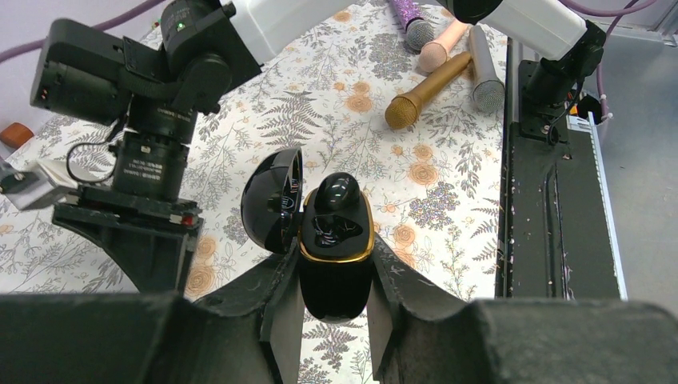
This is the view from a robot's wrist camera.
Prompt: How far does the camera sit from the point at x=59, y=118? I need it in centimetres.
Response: 55.3 centimetres

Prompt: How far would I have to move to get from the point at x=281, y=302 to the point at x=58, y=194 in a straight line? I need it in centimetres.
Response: 32.6 centimetres

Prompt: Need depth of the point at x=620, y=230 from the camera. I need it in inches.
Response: 17.2 inches

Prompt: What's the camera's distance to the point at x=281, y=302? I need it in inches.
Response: 3.2 inches

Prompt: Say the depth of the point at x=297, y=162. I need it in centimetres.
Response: 11.7 centimetres

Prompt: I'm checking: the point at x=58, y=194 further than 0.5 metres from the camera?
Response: No

